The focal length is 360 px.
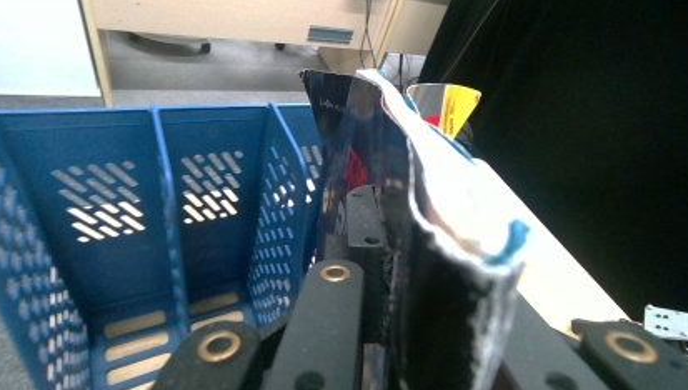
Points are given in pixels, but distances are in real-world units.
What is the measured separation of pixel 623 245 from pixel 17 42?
2091mm

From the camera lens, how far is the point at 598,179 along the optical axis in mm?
1247

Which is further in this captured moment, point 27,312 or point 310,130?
point 310,130

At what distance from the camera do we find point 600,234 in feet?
4.108

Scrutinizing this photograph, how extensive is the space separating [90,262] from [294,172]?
0.708 feet

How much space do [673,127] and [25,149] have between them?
4.697 ft

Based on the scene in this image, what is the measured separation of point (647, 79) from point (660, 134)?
0.177 meters

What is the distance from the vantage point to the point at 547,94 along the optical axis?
142.6 centimetres

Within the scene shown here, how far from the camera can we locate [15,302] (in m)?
0.200

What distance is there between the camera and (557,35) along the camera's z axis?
1371mm

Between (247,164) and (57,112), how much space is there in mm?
136

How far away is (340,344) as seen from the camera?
57mm

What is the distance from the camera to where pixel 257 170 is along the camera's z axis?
326 mm

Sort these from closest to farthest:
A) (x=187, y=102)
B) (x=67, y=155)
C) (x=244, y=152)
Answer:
1. (x=67, y=155)
2. (x=244, y=152)
3. (x=187, y=102)

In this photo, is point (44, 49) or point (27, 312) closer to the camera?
point (27, 312)

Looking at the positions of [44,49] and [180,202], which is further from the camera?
[44,49]

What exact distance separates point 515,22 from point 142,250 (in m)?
1.634

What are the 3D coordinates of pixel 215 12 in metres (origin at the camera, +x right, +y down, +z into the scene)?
(-0.488, -0.694, 1.372)

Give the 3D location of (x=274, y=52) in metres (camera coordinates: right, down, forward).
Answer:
(-0.416, -0.847, 2.149)

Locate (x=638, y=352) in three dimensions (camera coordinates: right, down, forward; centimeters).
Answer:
(4.6, 2.5, 5.6)

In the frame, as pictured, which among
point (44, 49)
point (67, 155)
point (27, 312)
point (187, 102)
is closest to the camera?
point (27, 312)

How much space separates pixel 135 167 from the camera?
27.2 cm

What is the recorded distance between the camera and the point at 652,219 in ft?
3.629
